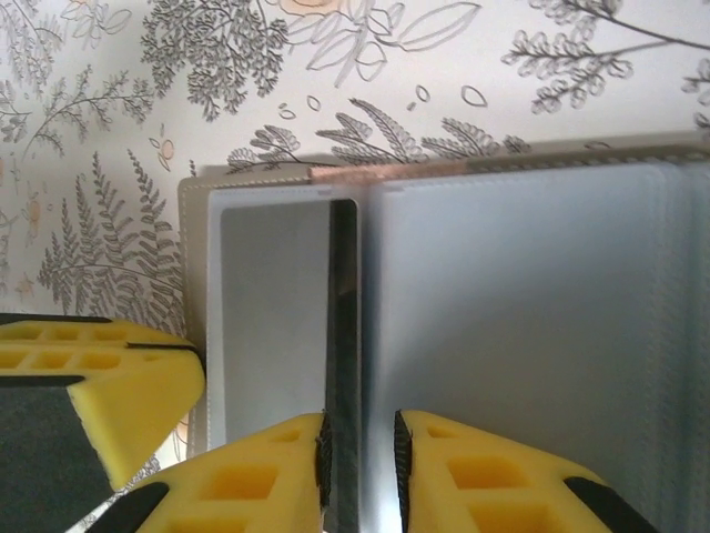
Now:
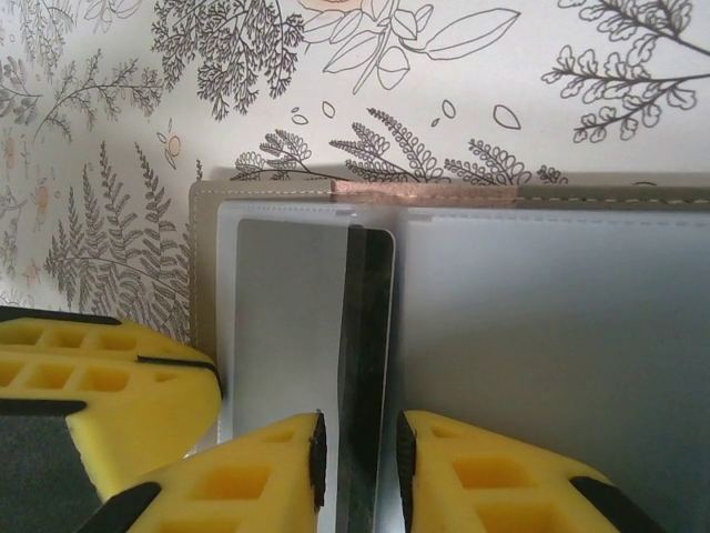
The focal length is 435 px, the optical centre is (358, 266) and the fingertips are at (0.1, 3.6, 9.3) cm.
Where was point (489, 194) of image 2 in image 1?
[457, 164]
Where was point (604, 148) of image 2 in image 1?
[559, 116]
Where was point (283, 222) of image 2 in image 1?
[265, 207]
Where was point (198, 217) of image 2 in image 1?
[186, 211]
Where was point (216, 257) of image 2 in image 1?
[207, 248]
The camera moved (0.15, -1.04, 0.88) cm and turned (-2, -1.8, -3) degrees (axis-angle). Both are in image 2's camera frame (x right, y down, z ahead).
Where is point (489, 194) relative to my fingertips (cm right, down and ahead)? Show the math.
Match in image 1: (457, 164)
Lens distortion: small
Without the rotation = (457, 164) rotated by (2, 1.8, 3) degrees = (478, 153)
Parallax in y = 153 - 194 = -41 px
Pixels from centre = 153 - 266 = -113 px
Depth = (focal length × move down - pixels from centre × move ahead) / parallax = (435 × (-1.04) - (-113) × 0.88) / (-41) = (-452.4 - (-99.44)) / (-41) = -352.96 / (-41) = 8.6 cm
Right of the camera = (x - centre x) × depth / focal length = (489 - 358) × 8.6 / 435 = 2.6 cm
Down from the camera = (y - centre y) × depth / focal length = (194 - 266) × 8.6 / 435 = -1.4 cm
Offset = (right, down, depth) - fingertips = (2.6, -1.4, 8.6) - (0.1, 3.6, 9.3) = (2.5, -5.0, -0.7) cm
Would the fingertips close on that exact spot? no
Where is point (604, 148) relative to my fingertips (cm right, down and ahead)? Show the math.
Match in image 1: (559, 116)
Lens distortion: small
Without the rotation = (559, 116) rotated by (2, 1.8, 3) degrees = (587, 108)
Parallax in y = 108 - 148 = -40 px
Pixels from centre = 108 - 266 = -158 px
Depth = (focal length × move down - pixels from centre × move ahead) / parallax = (435 × (-1.04) - (-158) × 0.88) / (-40) = (-452.4 - (-139.04)) / (-40) = -313.36 / (-40) = 7.8 cm
Right of the camera = (x - centre x) × depth / focal length = (604 - 358) × 7.8 / 435 = 4.4 cm
Down from the camera = (y - centre y) × depth / focal length = (148 - 266) × 7.8 / 435 = -2.1 cm
Offset = (right, down, depth) - fingertips = (4.4, -2.1, 7.8) - (0.1, 3.6, 9.3) = (4.3, -5.7, -1.5) cm
Would the fingertips close on that exact spot? no
